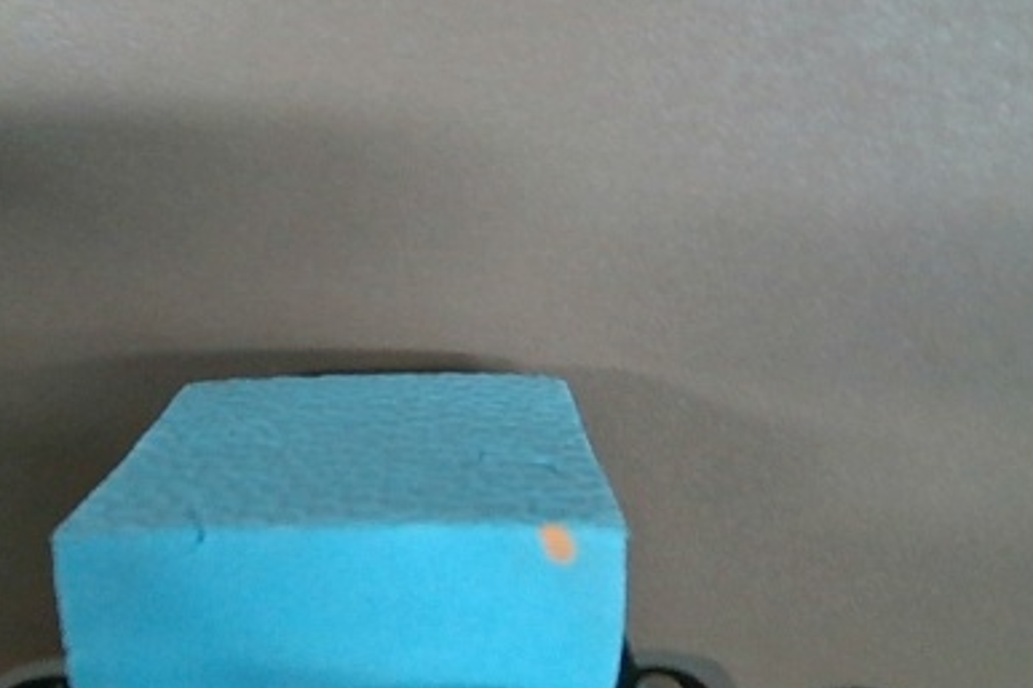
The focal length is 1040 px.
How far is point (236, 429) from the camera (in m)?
0.135
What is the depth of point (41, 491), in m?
0.192
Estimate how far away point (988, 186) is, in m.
0.178
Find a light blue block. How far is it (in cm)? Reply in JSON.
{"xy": [351, 555], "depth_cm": 10.1}
